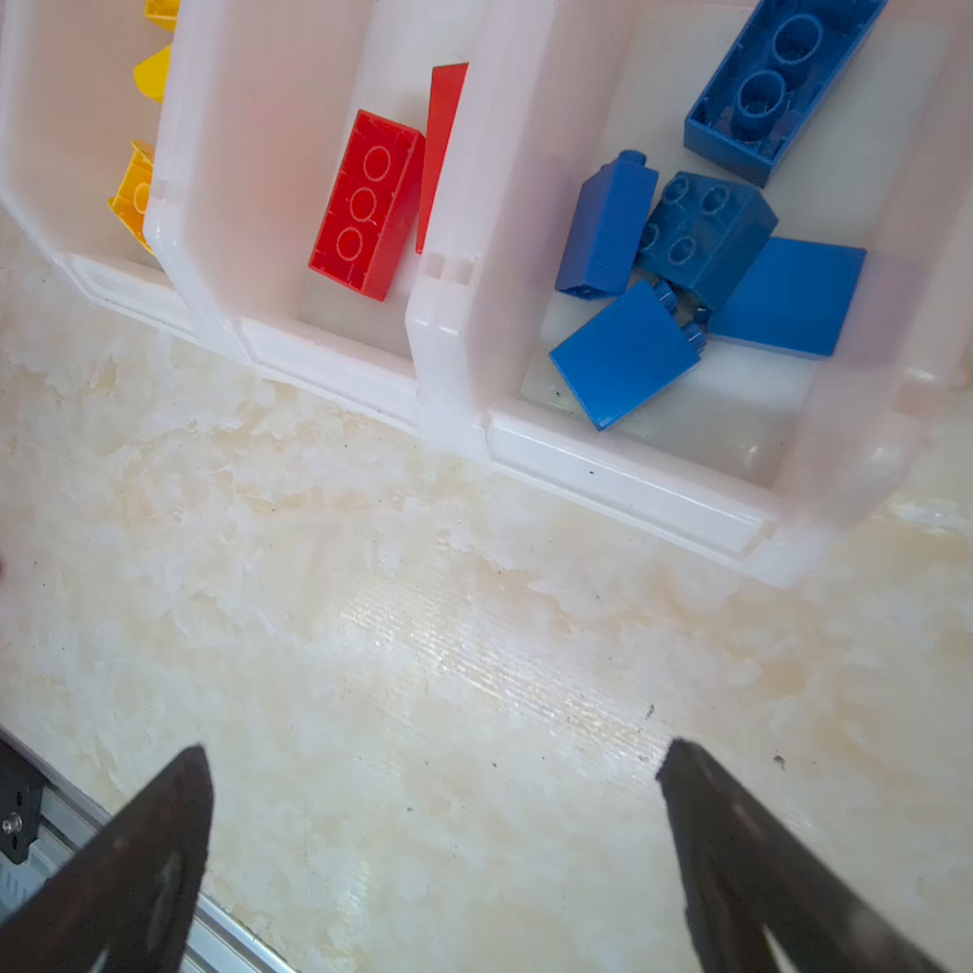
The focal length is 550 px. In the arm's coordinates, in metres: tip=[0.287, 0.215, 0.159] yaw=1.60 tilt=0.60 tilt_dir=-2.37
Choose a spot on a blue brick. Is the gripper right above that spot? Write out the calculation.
Blue brick: at (627, 356)
Spot straight below the gripper: (581, 581)
Gap right in the picture ≈ 0.020 m
Gap up in the picture ≈ 0.081 m
Picture right, in the arm's axes = (cos(yaw), sin(yaw)) = (cos(1.60), sin(1.60)) = (-0.029, 1.000)
Picture up, in the arm's axes = (-sin(yaw), cos(yaw)) = (-1.000, -0.029)
Move = gap right · picture right + gap up · picture up = 0.020 · (-0.029, 1.000) + 0.081 · (-1.000, -0.029) = (-0.082, 0.018) m
New position = tip + move = (0.287, 0.215) + (-0.082, 0.018) = (0.205, 0.233) m
Length of the move = √((-0.082)² + 0.018²) = 0.084 m
Lined up (within 0.02 m)? 0.084 ≥ 0.02, so no
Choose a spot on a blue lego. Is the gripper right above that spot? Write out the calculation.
Blue lego: at (799, 38)
Spot straight below the gripper: (581, 581)
Gap right in the picture ≈ 0.070 m
Gap up in the picture ≈ 0.171 m
Picture right, in the arm's axes = (cos(yaw), sin(yaw)) = (cos(1.60), sin(1.60)) = (-0.029, 1.000)
Picture up, in the arm's axes = (-sin(yaw), cos(yaw)) = (-1.000, -0.029)
Move = gap right · picture right + gap up · picture up = 0.070 · (-0.029, 1.000) + 0.171 · (-1.000, -0.029) = (-0.173, 0.065) m
New position = tip + move = (0.287, 0.215) + (-0.173, 0.065) = (0.114, 0.280) m
Length of the move = √((-0.173)² + 0.065²) = 0.185 m
Lined up (within 0.02 m)? 0.185 ≥ 0.02, so no
